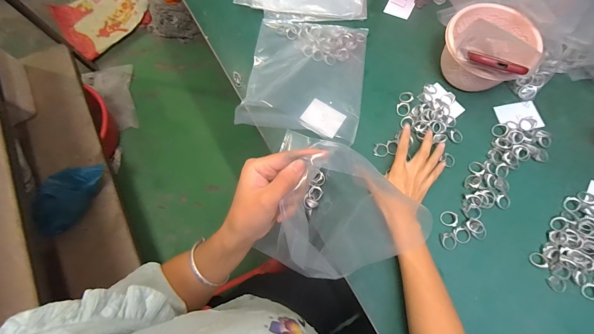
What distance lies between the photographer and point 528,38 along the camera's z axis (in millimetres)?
475

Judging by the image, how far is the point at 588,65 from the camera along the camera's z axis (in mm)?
532

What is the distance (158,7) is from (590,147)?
5.437ft

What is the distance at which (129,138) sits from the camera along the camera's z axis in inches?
51.44

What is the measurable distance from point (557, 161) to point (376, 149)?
32.0 centimetres

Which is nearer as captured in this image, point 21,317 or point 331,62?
point 21,317

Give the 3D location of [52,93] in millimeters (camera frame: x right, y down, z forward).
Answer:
(-1055, -319, 1189)

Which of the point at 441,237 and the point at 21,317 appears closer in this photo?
the point at 21,317

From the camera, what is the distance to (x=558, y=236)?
1.437ft

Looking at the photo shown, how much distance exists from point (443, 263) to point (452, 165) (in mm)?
167

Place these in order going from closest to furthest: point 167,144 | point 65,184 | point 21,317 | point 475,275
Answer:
point 21,317, point 475,275, point 65,184, point 167,144

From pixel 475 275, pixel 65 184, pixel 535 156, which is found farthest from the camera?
pixel 65 184

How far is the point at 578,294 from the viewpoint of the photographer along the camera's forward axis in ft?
1.357

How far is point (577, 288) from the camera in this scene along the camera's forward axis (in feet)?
1.364

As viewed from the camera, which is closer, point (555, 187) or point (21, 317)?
point (21, 317)

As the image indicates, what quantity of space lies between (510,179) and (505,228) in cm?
8.9

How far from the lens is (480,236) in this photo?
44.0 cm

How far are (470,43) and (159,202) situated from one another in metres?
1.289

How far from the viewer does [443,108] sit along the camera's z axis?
51.9cm

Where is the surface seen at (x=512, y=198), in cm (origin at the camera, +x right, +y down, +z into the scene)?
(36.2, 5.3, 46.2)

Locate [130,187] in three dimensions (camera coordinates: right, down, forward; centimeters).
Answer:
(-75.5, 9.1, 124.8)

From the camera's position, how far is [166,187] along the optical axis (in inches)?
50.67

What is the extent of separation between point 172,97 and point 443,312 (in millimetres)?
1351
